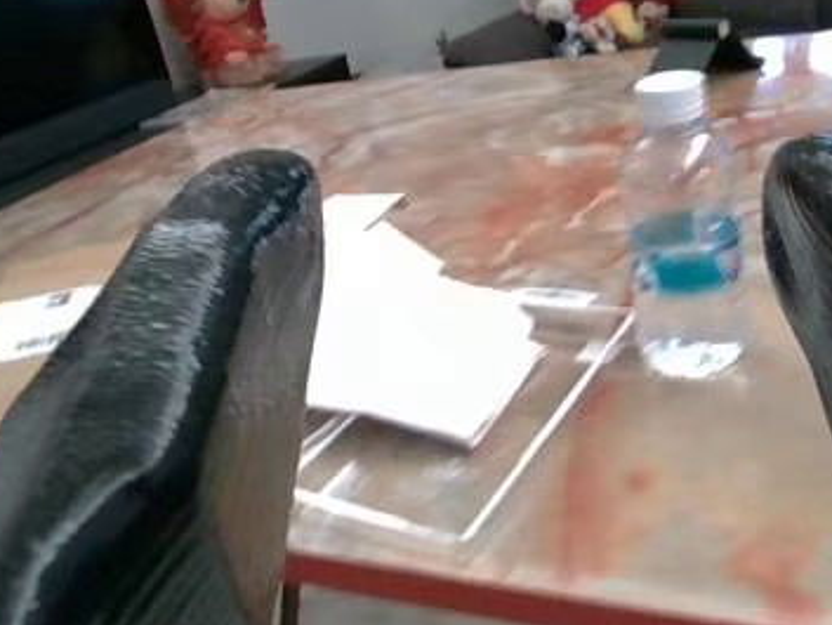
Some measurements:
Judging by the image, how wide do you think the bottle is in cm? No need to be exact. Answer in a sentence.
The span of the bottle from edge to edge is 5 centimetres.
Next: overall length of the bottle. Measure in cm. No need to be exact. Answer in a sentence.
The longest measurement of the bottle is around 14 centimetres.
